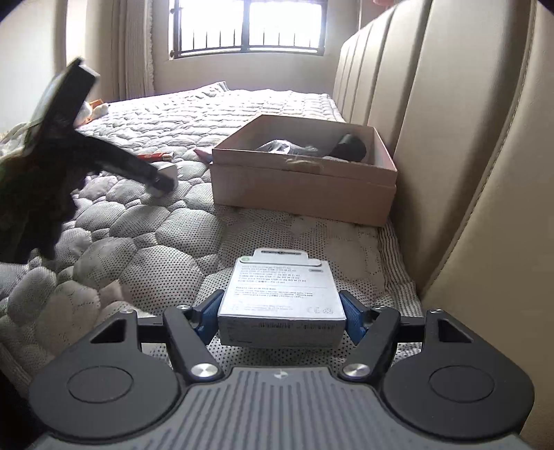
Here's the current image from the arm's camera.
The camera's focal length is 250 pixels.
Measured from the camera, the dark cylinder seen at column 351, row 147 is 38 cm away.
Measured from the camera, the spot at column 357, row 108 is 56 cm away.
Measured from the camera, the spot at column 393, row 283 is 22 cm away.
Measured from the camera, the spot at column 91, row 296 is 17 cm away.
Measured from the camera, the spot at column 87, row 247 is 22 cm away.
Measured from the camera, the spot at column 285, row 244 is 25 cm away.
